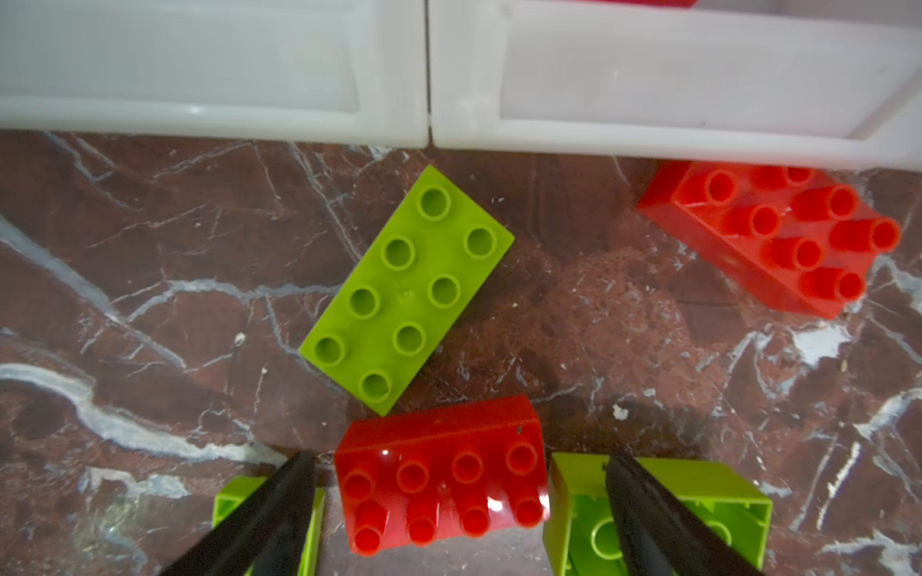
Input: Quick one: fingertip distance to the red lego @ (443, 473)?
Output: 0.2 in
